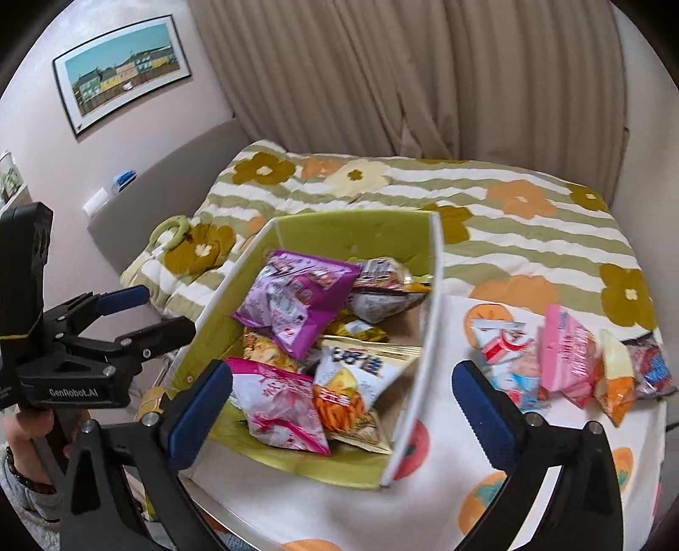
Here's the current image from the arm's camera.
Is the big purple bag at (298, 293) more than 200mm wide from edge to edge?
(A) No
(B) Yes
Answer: (A) No
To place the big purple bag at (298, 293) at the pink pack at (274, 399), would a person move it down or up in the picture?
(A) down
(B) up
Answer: (A) down
